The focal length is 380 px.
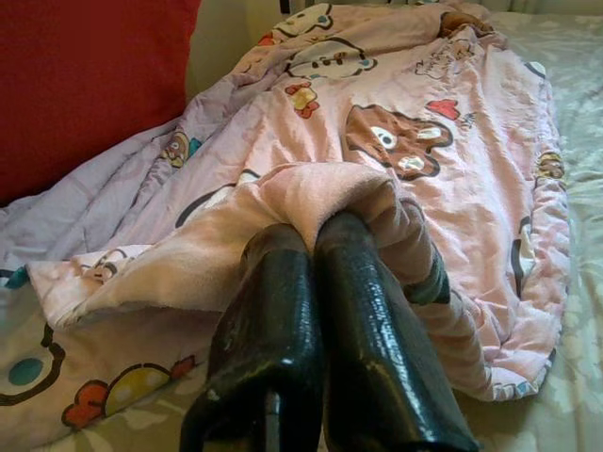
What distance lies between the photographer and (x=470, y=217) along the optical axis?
0.52m

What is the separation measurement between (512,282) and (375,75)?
0.59m

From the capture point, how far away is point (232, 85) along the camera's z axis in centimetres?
78.8

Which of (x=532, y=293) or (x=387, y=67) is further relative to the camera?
(x=387, y=67)

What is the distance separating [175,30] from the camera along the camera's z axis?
0.63 metres

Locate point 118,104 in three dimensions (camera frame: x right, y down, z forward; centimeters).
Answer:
(-28.8, -19.0, 60.4)

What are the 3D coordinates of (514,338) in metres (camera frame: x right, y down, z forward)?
(0.222, 0.118, 0.383)

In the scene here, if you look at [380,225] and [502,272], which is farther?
[502,272]

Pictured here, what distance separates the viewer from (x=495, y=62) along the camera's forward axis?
0.84 m

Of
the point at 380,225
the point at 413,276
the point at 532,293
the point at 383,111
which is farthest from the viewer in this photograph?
the point at 383,111

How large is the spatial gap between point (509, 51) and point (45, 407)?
107.0cm

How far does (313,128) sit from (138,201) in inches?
13.03

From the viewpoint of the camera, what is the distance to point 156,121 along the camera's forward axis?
71.4 cm

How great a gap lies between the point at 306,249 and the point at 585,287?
522 millimetres

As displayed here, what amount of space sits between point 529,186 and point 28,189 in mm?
732

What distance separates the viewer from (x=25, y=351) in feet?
1.25

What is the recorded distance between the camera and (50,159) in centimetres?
54.0

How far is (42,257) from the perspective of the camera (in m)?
0.44

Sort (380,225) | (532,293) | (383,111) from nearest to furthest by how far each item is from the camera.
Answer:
(380,225) < (532,293) < (383,111)

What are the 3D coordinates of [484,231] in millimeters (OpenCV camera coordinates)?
(247, 11, 498)

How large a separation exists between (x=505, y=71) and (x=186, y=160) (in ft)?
2.29

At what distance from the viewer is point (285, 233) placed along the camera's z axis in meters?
0.08

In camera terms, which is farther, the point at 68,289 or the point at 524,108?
the point at 524,108
